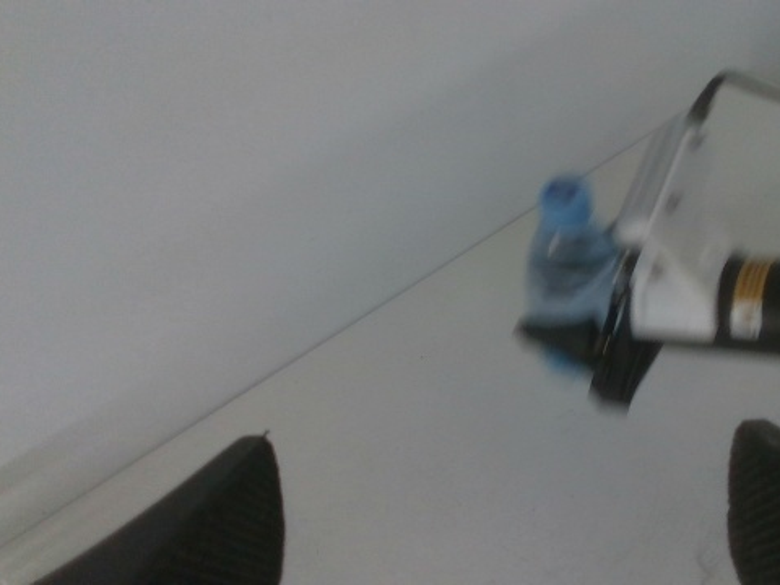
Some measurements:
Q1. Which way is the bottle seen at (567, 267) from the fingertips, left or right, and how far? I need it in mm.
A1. Right: 45mm.

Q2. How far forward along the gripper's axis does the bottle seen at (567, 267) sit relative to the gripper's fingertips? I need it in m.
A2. ~0.293m.

